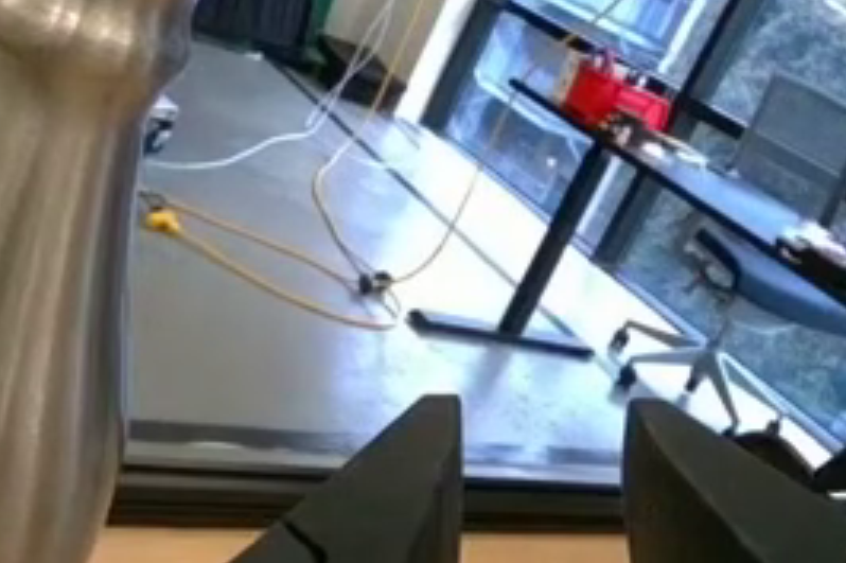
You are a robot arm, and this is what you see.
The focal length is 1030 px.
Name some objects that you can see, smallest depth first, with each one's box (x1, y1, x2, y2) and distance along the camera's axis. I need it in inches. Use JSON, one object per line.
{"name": "red toolbox", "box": [563, 54, 671, 130], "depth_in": 110.2}
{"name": "yellow extension cord", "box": [143, 194, 401, 331], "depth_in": 118.1}

